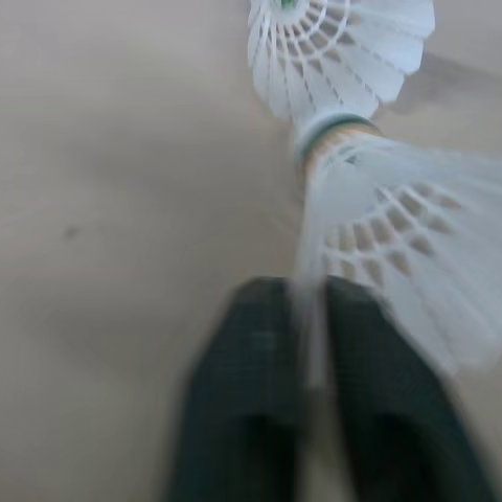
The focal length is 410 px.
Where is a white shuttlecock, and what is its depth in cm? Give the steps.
Location: (321, 54)
Edge pixels: (248, 61), (419, 61)
Span in the image = 419 - 248 = 171 px
Physical span ≈ 6.6 cm
Depth = focal length × physical span / span in the image = 410 × 6.6 / 171 = 15.8 cm
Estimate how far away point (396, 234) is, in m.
0.123
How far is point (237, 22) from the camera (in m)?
0.185
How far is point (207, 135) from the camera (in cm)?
14.8
